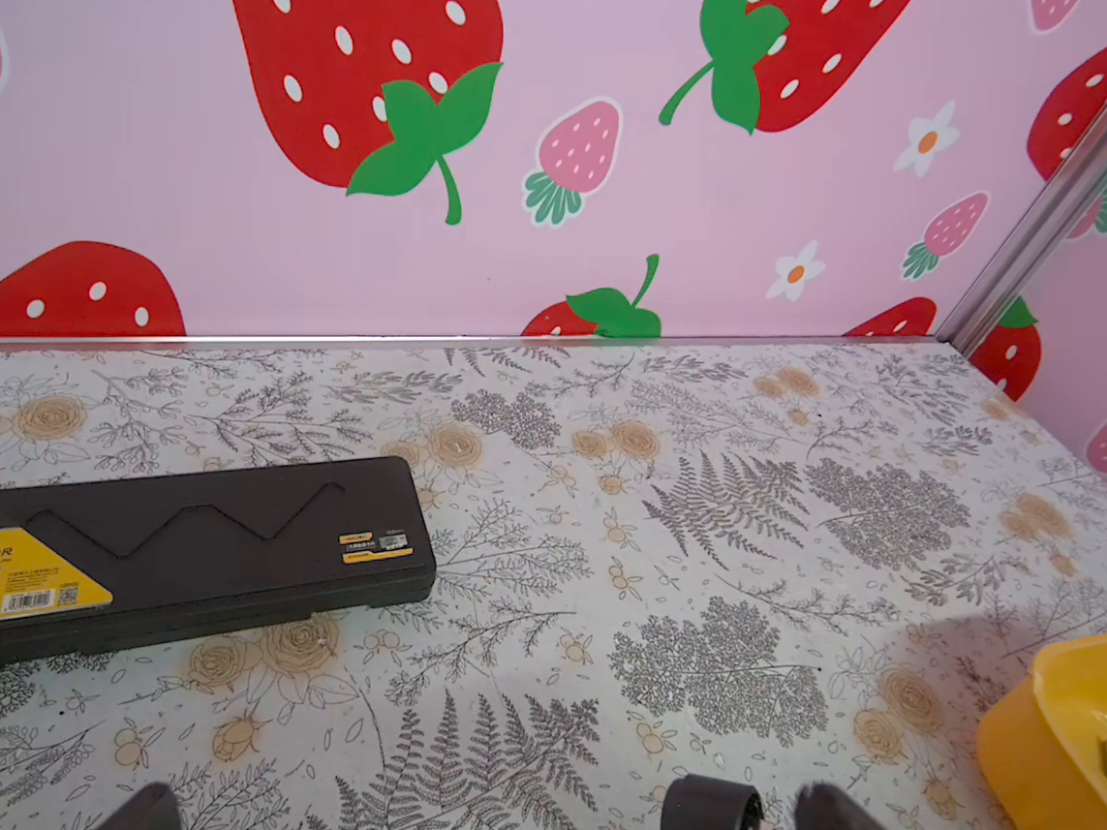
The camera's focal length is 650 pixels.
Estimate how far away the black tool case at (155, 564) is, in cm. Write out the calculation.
Real size ≈ 9.0 cm
Edges: (142, 479), (168, 640)
Size in the image = √((168 − 142)² + (640 − 479)²) = 163 px
Depth = focal length × real size ÷ size in the image = 650 × 9.0 ÷ 163 = 35.9 cm
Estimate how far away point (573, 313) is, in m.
0.615
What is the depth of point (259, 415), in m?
0.453
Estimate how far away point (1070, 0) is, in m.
0.545
